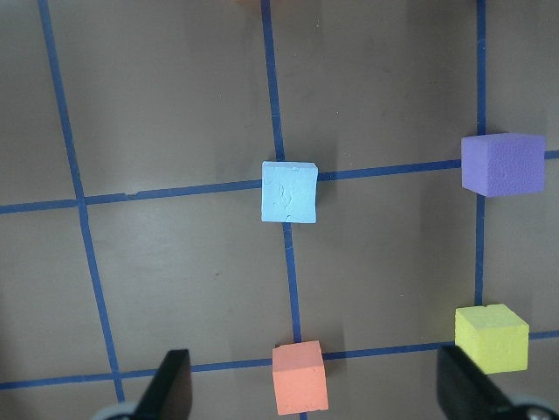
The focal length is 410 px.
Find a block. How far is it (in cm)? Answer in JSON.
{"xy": [298, 365], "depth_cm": 48.1}
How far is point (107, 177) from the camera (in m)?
0.482
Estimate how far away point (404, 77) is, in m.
0.461
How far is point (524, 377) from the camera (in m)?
0.546
